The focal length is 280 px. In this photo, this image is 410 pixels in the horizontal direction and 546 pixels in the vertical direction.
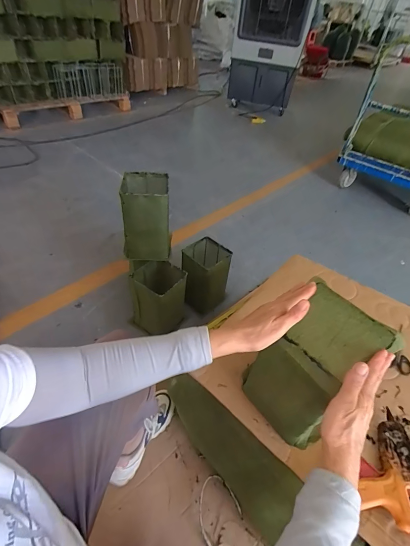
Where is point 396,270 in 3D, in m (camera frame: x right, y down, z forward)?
(0.970, -0.014, 1.440)

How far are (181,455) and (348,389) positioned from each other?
62.8 cm

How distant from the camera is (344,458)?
0.309 meters

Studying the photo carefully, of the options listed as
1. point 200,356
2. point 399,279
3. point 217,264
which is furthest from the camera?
point 399,279

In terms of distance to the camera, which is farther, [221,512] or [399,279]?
[399,279]

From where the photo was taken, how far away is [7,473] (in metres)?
0.269

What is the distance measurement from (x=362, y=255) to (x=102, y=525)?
1.519 m

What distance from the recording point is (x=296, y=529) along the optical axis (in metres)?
0.285

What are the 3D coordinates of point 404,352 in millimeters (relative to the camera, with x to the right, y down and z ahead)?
(476, 191, 678)

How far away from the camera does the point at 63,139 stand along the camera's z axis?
220.8 centimetres

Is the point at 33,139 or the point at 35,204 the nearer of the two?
the point at 35,204

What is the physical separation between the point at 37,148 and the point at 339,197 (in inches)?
85.69

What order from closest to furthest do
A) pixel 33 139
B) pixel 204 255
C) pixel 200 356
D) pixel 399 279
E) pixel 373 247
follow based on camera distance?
pixel 200 356, pixel 204 255, pixel 399 279, pixel 373 247, pixel 33 139

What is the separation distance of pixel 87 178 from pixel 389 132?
1.908 m

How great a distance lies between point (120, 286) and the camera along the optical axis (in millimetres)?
1168

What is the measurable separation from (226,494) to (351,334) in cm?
59.4

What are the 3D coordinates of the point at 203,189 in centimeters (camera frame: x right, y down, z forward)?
(-1.2, -55.0, 188.4)

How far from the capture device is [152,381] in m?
0.399

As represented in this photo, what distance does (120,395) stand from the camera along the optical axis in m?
0.394

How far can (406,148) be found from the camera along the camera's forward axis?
1797 millimetres

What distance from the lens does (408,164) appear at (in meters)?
1.860

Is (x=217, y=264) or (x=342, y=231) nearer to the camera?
(x=217, y=264)

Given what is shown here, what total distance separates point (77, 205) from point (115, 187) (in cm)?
25.5
